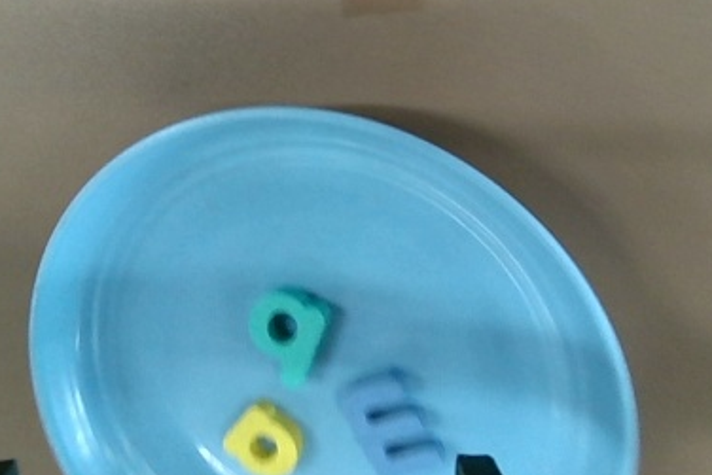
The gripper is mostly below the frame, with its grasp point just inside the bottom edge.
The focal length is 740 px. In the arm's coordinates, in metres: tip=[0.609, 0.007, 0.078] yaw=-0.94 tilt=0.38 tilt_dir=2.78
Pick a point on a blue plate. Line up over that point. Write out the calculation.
Blue plate: at (233, 205)
Spot straight below the gripper: (335, 316)
Offset right in the picture ≈ -0.033 m
Offset up in the picture ≈ 0.035 m
Picture right, in the arm's axes = (cos(yaw), sin(yaw)) = (cos(-0.94), sin(-0.94)) = (0.590, -0.808)
Picture up, in the arm's axes = (-sin(yaw), cos(yaw)) = (0.808, 0.590)
Move = offset right × picture right + offset up × picture up = -0.033 × (0.590, -0.808) + 0.035 × (0.808, 0.590) = (0.009, 0.047) m
Goal = tip + move = (0.609, 0.007) + (0.009, 0.047) = (0.618, 0.054) m
Distance to move = √(0.009² + 0.047²) = 0.048 m
Lined up before the move (within 0.02 m)? 0.048 ≥ 0.02, so no
